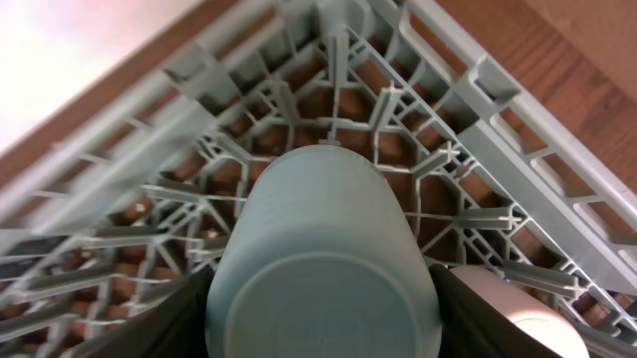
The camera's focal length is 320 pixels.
<question>Estimate how far from the lens point x=47, y=107 is.
a: 186mm b: 112mm c: 67mm d: 309mm</question>
<answer>d: 309mm</answer>
<question>From point x=597, y=284, how far is point x=94, y=75?
a: 478mm b: 738mm</question>
<answer>a: 478mm</answer>
<question>What's the depth to point x=179, y=30?
a: 324mm b: 535mm c: 196mm</question>
<answer>a: 324mm</answer>
